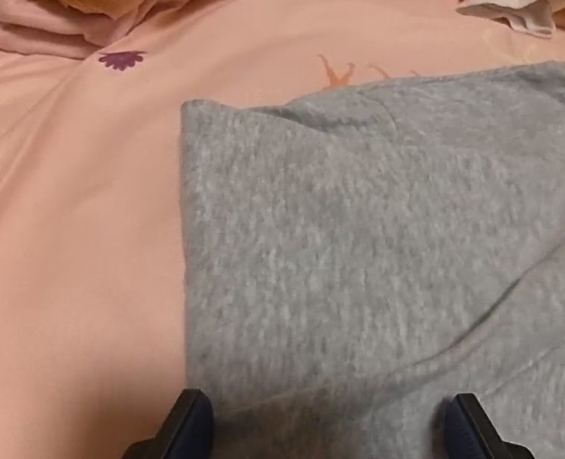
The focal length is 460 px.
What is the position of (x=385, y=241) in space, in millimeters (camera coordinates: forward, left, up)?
(150, -34, -4)

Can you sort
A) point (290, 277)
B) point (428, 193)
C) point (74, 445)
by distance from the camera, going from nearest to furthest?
point (74, 445) < point (290, 277) < point (428, 193)

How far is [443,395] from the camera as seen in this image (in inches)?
4.56

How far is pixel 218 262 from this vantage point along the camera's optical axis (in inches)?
5.60

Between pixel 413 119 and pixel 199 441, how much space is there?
16.0 cm

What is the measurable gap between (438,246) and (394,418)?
61mm

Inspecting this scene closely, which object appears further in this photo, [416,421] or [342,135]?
[342,135]

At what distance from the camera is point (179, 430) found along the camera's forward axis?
0.091 meters

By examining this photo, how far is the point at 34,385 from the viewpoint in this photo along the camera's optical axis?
0.119 metres

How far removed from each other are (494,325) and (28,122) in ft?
0.677

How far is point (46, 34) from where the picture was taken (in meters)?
0.235

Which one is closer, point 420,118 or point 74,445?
point 74,445

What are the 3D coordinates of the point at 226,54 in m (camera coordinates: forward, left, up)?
(0.231, 0.031, 0.092)

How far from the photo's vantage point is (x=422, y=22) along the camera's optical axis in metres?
0.277

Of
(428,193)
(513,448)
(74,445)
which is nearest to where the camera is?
(513,448)

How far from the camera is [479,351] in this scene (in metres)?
0.122

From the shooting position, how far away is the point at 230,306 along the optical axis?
0.435ft

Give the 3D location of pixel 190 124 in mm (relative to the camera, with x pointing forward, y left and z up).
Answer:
(173, 36, 40)

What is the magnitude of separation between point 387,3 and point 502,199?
0.192 m

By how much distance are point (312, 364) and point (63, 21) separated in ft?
0.762

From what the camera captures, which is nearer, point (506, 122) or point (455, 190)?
point (455, 190)

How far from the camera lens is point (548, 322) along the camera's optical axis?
12.6 centimetres

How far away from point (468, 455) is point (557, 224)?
0.105 m
